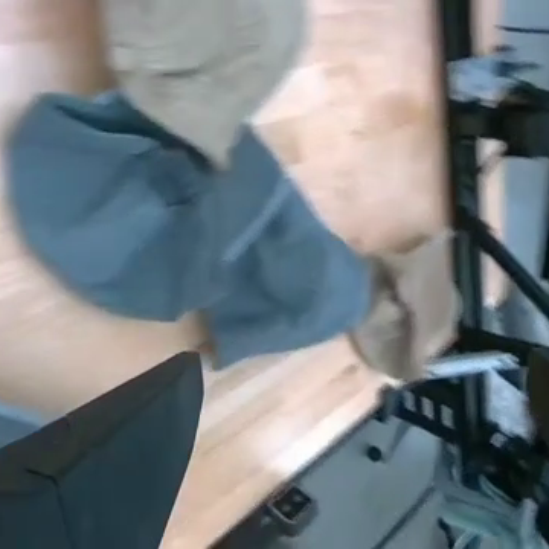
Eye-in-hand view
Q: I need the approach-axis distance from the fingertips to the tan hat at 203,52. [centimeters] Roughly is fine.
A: approximately 32 centimeters
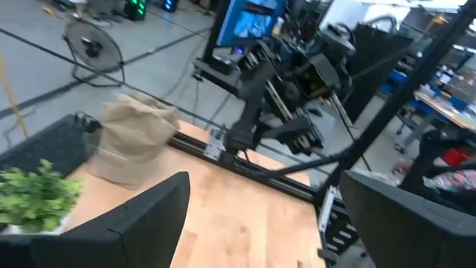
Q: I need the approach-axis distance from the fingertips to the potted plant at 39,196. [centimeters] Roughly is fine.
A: approximately 23 centimeters
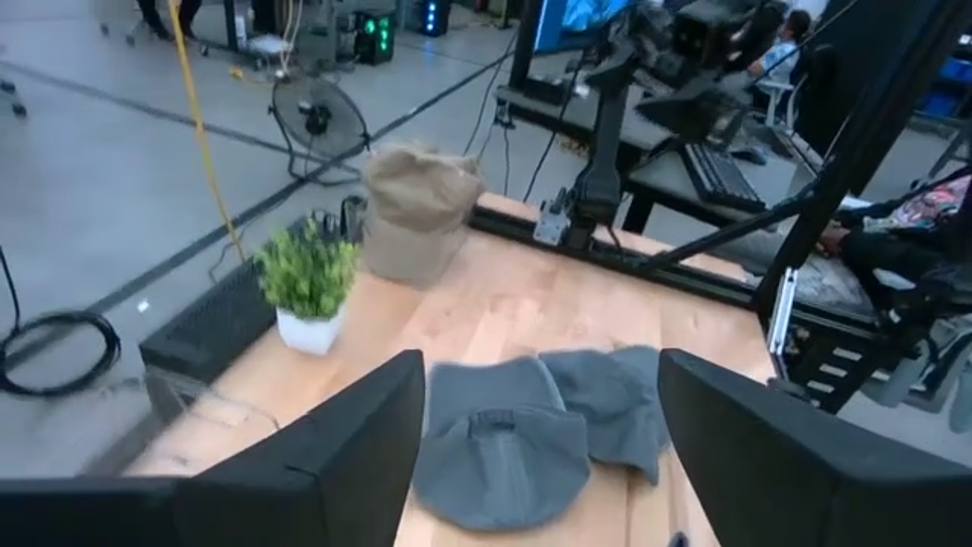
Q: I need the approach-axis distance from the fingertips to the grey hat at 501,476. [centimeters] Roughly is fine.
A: approximately 31 centimeters
